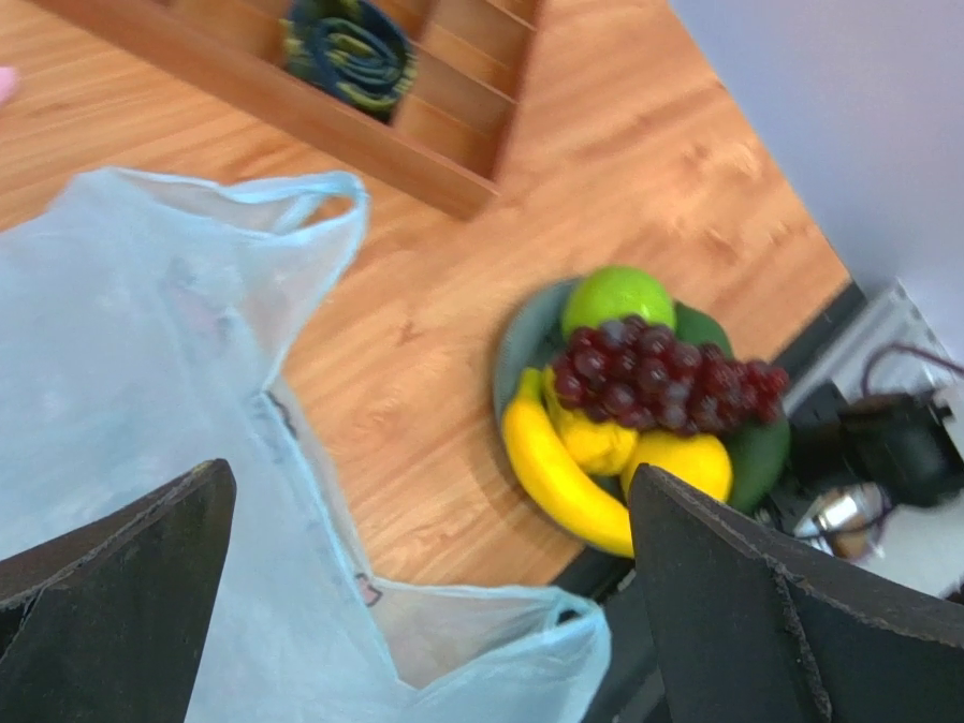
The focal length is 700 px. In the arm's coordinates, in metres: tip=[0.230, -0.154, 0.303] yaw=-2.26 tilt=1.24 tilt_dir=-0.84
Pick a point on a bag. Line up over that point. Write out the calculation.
Bag: pixel (45, 334)
Where the gripper would land: (231, 575)
Error right in the image ≈ -0.117 m
Error up in the image ≈ 0.123 m
Image right, in the arm's axes = (cos(yaw), sin(yaw)) = (cos(-2.26), sin(-2.26)) = (-0.636, -0.772)
Image up, in the arm's axes = (-sin(yaw), cos(yaw)) = (0.772, -0.636)
Move = error right * image right + error up * image up = -0.117 * (-0.636, -0.772) + 0.123 * (0.772, -0.636) = (0.169, 0.012) m
New position = tip + move = (0.230, -0.154) + (0.169, 0.012) = (0.399, -0.142) m
Length of the move = sqrt(0.169^2 + 0.012^2) = 0.169 m
Lined up before moving (within 0.02 m)? 0.169 >= 0.02, so no
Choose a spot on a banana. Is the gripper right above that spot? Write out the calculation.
Banana: pixel (580, 505)
Where the gripper would land: (231, 575)
Error right in the image ≈ 0.212 m
Error up in the image ≈ 0.050 m
Image right, in the arm's axes = (cos(yaw), sin(yaw)) = (cos(-2.26), sin(-2.26)) = (-0.636, -0.772)
Image up, in the arm's axes = (-sin(yaw), cos(yaw)) = (0.772, -0.636)
Move = error right * image right + error up * image up = 0.212 * (-0.636, -0.772) + 0.050 * (0.772, -0.636) = (-0.096, -0.195) m
New position = tip + move = (0.230, -0.154) + (-0.096, -0.195) = (0.134, -0.349) m
Length of the move = sqrt((-0.096)^2 + (-0.195)^2) = 0.217 m
Lined up (within 0.02 m)? 0.217 >= 0.02, so no
